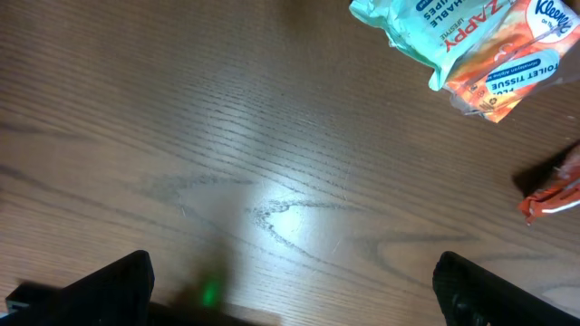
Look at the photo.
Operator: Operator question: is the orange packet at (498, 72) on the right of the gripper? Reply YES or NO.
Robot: YES
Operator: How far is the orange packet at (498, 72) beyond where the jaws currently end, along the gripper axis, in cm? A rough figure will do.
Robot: 12 centimetres
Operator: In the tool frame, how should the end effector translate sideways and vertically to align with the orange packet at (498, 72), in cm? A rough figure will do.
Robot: right: 13 centimetres; up: 4 centimetres
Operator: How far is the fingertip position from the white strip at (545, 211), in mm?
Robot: 276 millimetres
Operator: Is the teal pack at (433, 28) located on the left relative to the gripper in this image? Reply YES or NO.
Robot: NO
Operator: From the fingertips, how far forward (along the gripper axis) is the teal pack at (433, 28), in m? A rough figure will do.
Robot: 0.12 metres
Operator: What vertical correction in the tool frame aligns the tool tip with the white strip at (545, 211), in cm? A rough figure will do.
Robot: down: 8 centimetres
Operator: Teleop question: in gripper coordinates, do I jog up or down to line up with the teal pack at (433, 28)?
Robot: up
